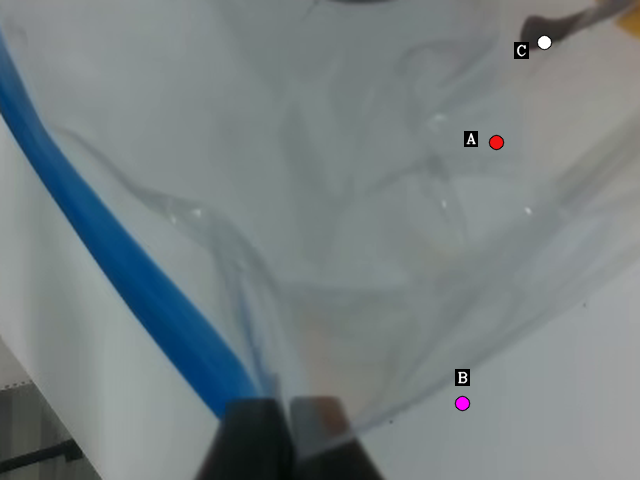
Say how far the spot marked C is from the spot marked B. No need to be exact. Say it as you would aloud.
Four inches.
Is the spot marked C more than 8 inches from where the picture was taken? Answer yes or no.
Yes.
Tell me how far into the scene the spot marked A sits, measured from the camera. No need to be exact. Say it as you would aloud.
Eleven inches.
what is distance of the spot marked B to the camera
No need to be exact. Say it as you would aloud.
Twelve inches.
